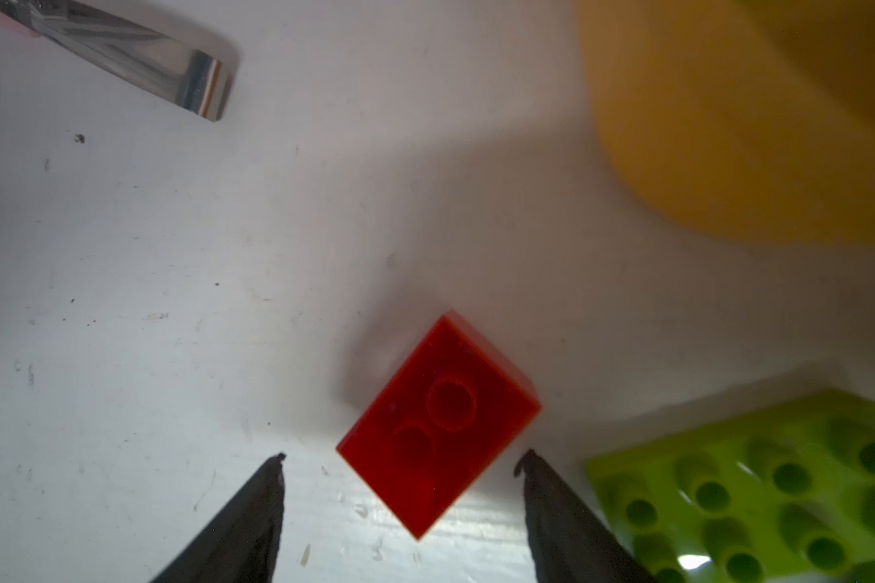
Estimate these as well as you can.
**Question:** If the robot shifts sideways to the camera's right, does it go toward or away from the green brick at 754,485?
**Answer:** toward

**Question:** Would nudging the green brick at 754,485 a little to the right in the camera's view make the gap between the green brick at 754,485 and the gripper smaller or larger?
**Answer:** larger

